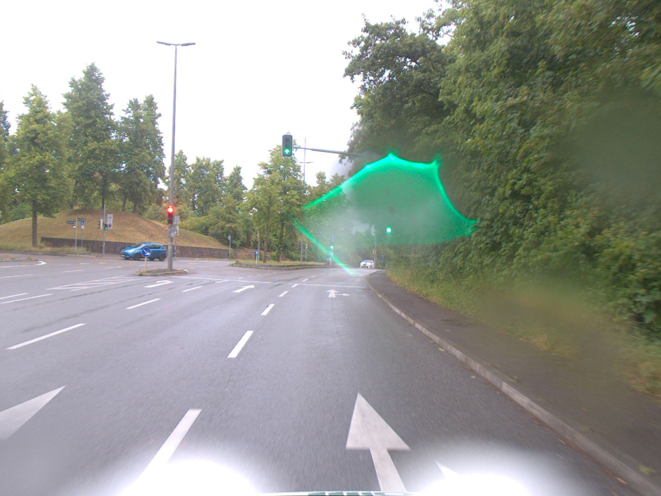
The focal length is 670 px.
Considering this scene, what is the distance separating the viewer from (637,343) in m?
7.85

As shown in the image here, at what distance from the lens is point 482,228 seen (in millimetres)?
16511

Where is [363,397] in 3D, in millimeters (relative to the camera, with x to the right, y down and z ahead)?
(341, 1481, 6935)

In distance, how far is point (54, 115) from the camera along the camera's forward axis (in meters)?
59.3

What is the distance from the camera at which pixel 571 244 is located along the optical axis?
9.84 metres

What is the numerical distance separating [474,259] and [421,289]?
680 cm

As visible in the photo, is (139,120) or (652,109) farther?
(139,120)

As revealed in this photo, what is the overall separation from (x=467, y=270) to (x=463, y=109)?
194 inches

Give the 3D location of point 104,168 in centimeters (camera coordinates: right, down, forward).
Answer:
(-2445, -816, 7202)

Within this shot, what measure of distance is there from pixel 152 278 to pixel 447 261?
12010 mm

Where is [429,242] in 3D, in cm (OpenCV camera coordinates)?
(423, -25, 2844)

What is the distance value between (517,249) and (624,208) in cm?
506

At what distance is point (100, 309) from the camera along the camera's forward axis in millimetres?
14670

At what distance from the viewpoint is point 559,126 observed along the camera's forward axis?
11.6 meters

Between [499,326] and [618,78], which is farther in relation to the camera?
[499,326]

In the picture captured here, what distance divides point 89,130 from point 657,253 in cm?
7194

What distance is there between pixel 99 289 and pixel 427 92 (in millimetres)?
11984

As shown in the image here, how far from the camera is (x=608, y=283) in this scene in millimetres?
9559

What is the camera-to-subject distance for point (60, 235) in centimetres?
6779

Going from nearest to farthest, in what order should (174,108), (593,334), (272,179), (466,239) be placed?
(593,334)
(466,239)
(174,108)
(272,179)

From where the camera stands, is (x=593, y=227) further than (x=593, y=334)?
Yes

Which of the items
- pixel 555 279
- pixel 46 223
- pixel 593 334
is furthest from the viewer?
pixel 46 223

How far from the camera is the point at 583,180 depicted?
1105cm
